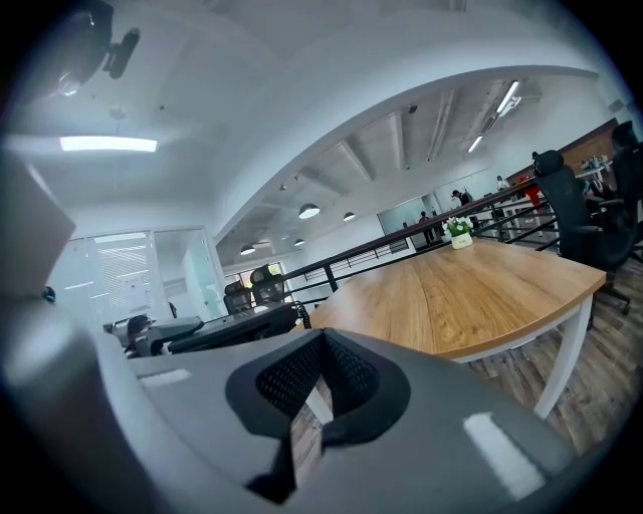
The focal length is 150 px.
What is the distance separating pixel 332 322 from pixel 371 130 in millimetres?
4302

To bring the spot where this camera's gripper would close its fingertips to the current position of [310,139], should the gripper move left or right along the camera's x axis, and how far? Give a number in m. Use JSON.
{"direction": "left", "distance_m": 0.133}

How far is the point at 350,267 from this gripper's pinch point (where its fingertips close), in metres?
6.516

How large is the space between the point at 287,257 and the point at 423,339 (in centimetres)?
630.6

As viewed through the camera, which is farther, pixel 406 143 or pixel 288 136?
pixel 406 143

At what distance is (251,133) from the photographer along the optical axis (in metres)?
1.796

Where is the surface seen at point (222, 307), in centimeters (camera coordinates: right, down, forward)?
(-179.9, 95.2, 233.1)

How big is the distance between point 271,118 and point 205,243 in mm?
2359

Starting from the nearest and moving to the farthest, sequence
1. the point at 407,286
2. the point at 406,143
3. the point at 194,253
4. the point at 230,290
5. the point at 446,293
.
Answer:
the point at 446,293 < the point at 407,286 < the point at 230,290 < the point at 194,253 < the point at 406,143

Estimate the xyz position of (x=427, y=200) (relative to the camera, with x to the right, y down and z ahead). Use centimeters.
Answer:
(399.3, -208.3, 504.2)

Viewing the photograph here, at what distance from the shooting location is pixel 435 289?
479 millimetres

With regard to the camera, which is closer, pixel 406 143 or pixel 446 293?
pixel 446 293

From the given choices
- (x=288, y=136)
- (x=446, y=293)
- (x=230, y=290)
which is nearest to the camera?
(x=446, y=293)

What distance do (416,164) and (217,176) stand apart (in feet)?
21.011

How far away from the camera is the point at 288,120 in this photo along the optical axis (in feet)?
4.980

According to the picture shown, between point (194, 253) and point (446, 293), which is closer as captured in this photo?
point (446, 293)

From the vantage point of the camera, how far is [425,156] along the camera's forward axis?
437.1 centimetres

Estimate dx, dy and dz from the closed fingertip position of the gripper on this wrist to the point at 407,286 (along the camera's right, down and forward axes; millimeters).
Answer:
(383, 94, 523)

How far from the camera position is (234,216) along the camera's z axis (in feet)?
7.267

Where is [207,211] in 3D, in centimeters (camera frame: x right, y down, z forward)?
(-231.8, -85.4, 254.1)

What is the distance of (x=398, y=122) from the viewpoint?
2649mm

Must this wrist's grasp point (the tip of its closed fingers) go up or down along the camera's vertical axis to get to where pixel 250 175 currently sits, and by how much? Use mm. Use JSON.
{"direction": "up", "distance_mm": 1192}

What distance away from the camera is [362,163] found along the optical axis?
442.1cm

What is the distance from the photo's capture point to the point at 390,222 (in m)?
5.778

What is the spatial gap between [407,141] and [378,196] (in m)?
2.353

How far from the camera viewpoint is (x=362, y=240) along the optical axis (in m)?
5.888

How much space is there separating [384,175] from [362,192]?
1.124 m
